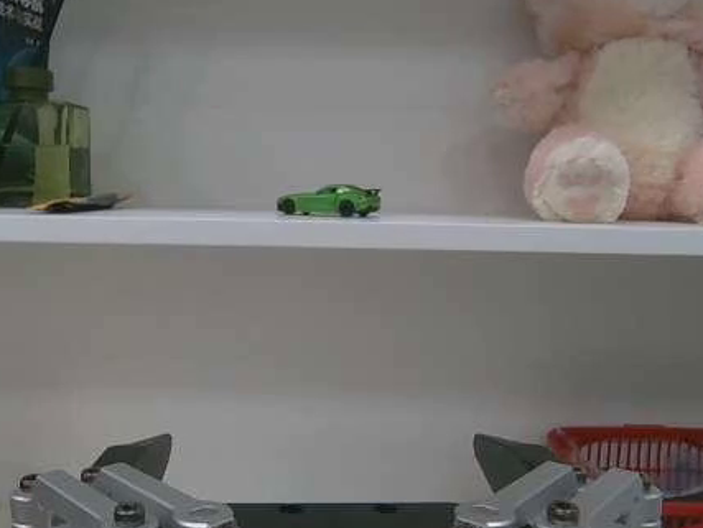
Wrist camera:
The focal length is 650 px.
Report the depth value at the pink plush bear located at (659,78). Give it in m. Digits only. 0.565
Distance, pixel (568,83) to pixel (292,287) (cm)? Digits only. 32.5
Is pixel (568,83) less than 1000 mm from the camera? Yes
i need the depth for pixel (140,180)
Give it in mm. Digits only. 663
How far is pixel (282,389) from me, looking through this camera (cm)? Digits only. 70.4
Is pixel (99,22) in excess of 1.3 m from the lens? No
